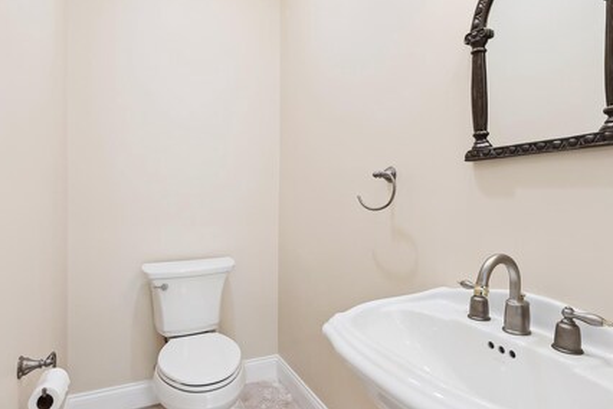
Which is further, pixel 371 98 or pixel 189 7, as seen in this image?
pixel 189 7

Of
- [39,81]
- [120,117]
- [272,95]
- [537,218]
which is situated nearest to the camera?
[537,218]

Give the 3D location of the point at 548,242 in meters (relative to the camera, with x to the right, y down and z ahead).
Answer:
(0.56, 0.09, 0.88)

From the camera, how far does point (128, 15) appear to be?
190cm

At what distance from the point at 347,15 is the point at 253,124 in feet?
2.84

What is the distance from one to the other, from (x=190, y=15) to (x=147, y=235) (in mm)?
1221

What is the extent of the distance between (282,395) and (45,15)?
2.07 m

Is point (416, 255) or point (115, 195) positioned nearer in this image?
point (416, 255)

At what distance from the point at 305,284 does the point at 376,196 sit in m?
0.74

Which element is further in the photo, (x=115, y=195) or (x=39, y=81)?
(x=115, y=195)

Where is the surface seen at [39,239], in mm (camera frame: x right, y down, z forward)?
(-898, 115, 1271)

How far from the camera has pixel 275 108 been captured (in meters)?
2.27

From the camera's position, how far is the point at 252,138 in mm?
2213

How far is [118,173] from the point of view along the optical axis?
6.32ft

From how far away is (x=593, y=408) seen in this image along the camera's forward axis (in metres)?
0.69

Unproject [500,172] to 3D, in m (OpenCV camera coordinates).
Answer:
(0.51, -0.09, 0.99)

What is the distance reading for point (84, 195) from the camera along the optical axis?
1870mm

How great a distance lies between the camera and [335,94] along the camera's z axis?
168 cm

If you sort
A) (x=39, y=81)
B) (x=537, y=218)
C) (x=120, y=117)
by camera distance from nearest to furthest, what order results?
(x=537, y=218)
(x=39, y=81)
(x=120, y=117)

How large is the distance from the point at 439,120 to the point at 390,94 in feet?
0.84

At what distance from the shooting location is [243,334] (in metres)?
2.26

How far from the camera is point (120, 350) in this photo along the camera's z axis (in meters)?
2.00

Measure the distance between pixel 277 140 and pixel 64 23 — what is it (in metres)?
1.19
